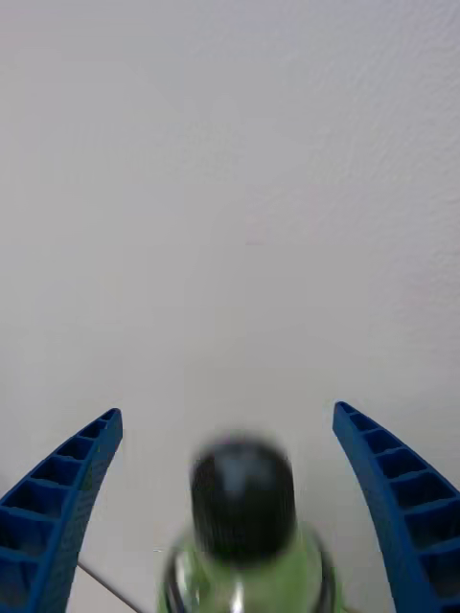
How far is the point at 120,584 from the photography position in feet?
1.611

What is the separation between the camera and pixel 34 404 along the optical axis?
465mm
